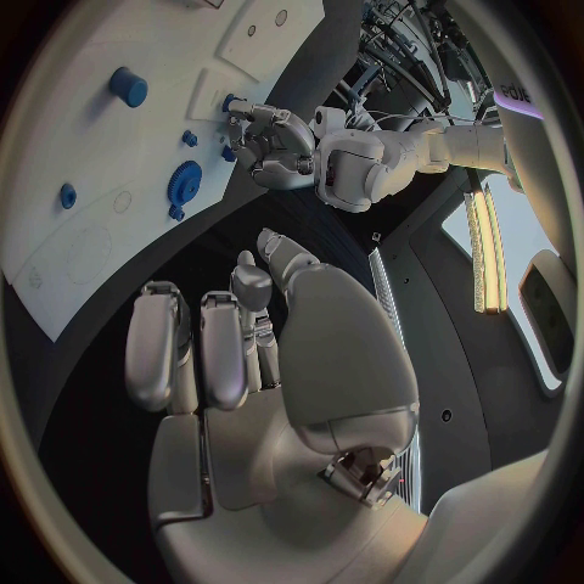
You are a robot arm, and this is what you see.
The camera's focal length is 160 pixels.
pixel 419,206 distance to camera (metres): 2.294
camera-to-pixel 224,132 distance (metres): 0.203
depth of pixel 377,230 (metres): 2.727
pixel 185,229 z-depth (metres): 0.304
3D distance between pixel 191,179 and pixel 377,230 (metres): 3.225
